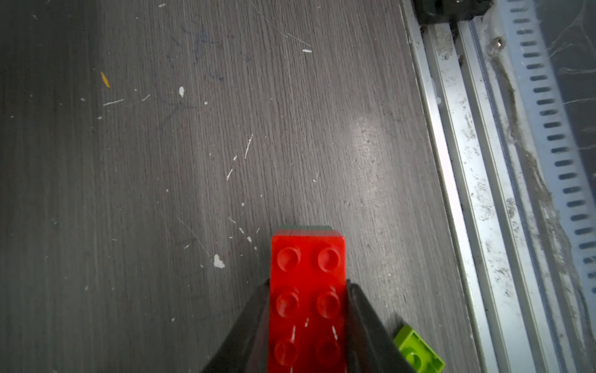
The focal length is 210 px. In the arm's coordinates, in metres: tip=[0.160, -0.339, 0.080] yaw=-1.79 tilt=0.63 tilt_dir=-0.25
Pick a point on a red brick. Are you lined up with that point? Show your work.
Red brick: at (306, 258)
Spot straight below the gripper: (303, 297)
Gap right in the picture: about 0.001 m
Gap up in the picture: about 0.020 m
Picture right, in the arm's axes = (cos(yaw), sin(yaw)) = (cos(-1.79), sin(-1.79)) = (-0.217, -0.976)
Picture up, in the arm's axes = (-sin(yaw), cos(yaw)) = (0.976, -0.217)
Move = gap right * picture right + gap up * picture up = 0.001 * (-0.217, -0.976) + 0.020 * (0.976, -0.217) = (0.019, -0.005) m
Goal = tip + move = (0.160, -0.339) + (0.019, -0.005) = (0.179, -0.344) m
Distance to move = sqrt(0.019^2 + (-0.005)^2) = 0.01965 m
Lined up (within 0.02 m)? 0.01965 < 0.02, so yes
